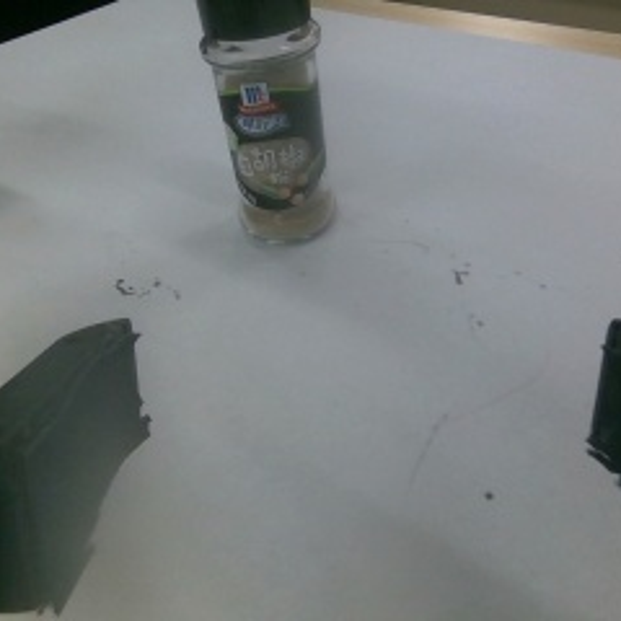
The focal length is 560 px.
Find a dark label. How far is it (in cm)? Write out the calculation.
Location: (272, 115)
Edge pixels: (268, 84), (282, 208)
Span in the image = √((282 - 268)² + (208 - 84)²) = 125 px
Real span ≈ 4.7 cm
Distance = focal length · real span / span in the image = 560 · 4.7 / 125 = 21.1 cm
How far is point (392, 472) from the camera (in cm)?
15.5
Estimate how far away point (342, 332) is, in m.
0.195
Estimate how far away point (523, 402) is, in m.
0.167
